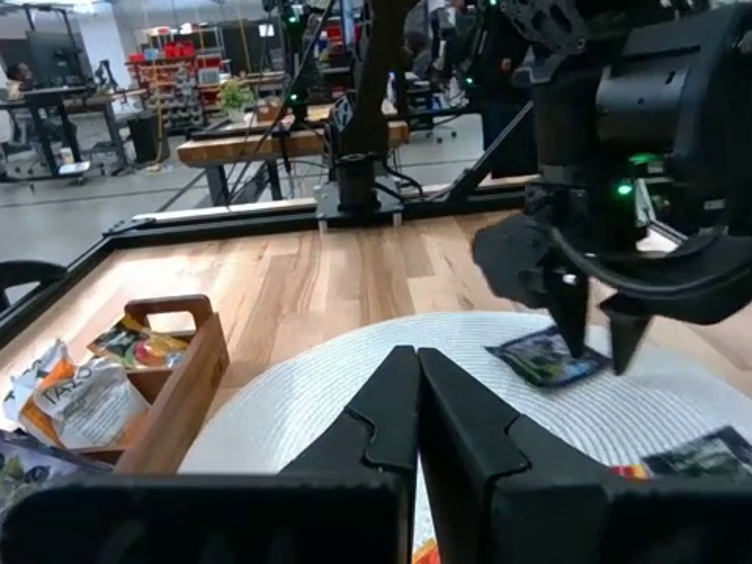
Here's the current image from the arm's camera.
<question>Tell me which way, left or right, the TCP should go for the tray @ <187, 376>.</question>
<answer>left</answer>
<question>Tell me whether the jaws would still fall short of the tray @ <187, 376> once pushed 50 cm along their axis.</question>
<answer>no</answer>
